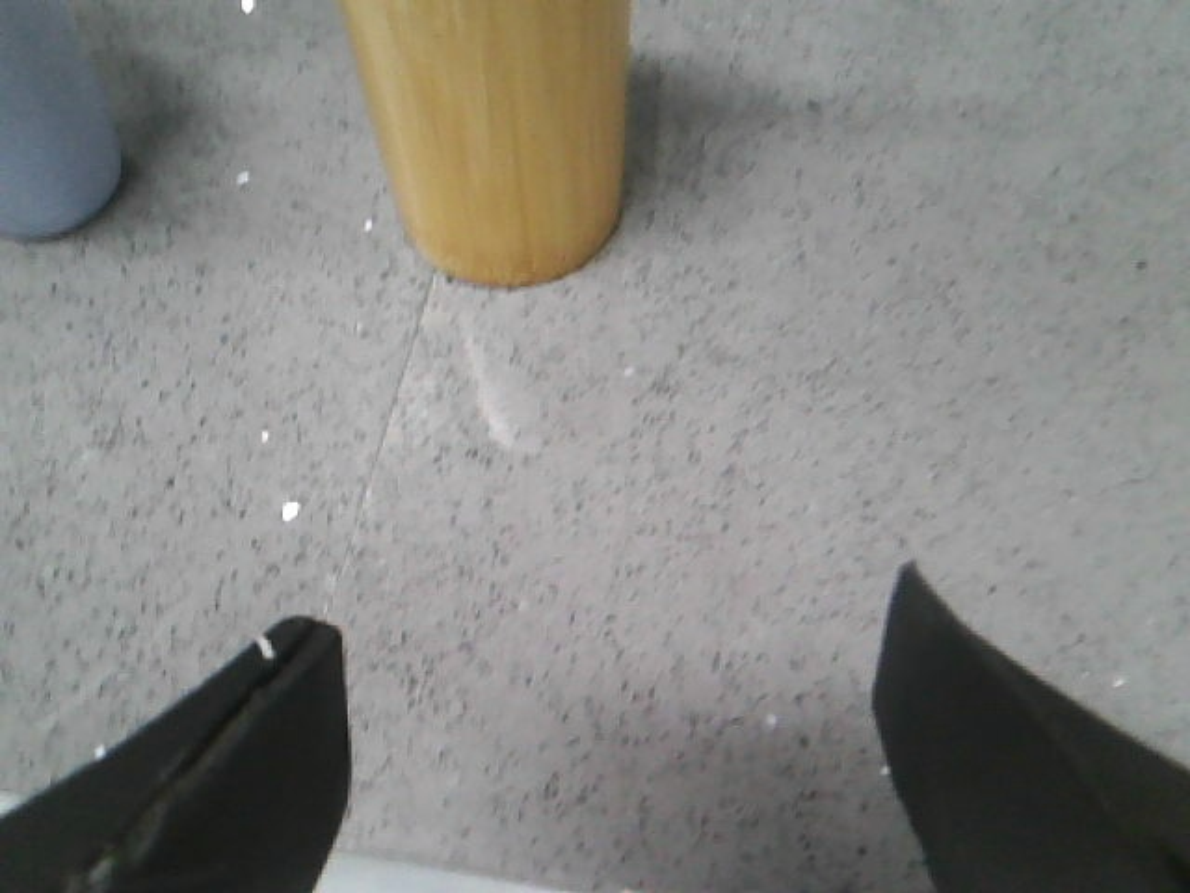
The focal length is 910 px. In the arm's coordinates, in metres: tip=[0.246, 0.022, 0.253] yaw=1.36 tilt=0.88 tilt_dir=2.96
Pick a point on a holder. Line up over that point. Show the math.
Holder: pixel (493, 131)
Where the gripper would land: (629, 821)
Gap right in the image ≈ -0.031 m
Gap up in the image ≈ 0.166 m
Image right, in the arm's axes = (cos(yaw), sin(yaw)) = (cos(1.36), sin(1.36)) = (0.209, 0.978)
Image up, in the arm's axes = (-sin(yaw), cos(yaw)) = (-0.978, 0.209)
Move = gap right · image right + gap up · image up = -0.031 · (0.209, 0.978) + 0.166 · (-0.978, 0.209) = (-0.169, 0.004) m
Goal = tip + move = (0.246, 0.022) + (-0.169, 0.004) = (0.077, 0.026) m
Length of the move = √((-0.169)² + 0.004²) = 0.169 m
Lined up before the move (within 0.02 m)? 0.169 ≥ 0.02, so no
